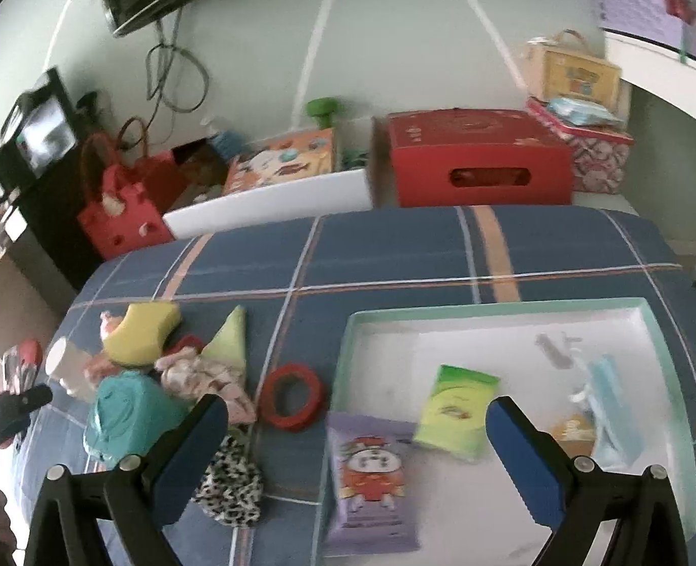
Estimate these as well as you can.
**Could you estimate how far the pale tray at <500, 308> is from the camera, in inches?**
9.5 in

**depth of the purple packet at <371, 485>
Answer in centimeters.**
16.5 cm

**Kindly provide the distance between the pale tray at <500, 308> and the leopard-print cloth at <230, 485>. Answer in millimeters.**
258 mm

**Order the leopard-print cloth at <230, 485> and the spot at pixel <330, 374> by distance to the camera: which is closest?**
the leopard-print cloth at <230, 485>

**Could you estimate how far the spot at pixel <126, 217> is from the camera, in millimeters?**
558 mm

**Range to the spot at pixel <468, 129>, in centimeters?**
49.9 cm

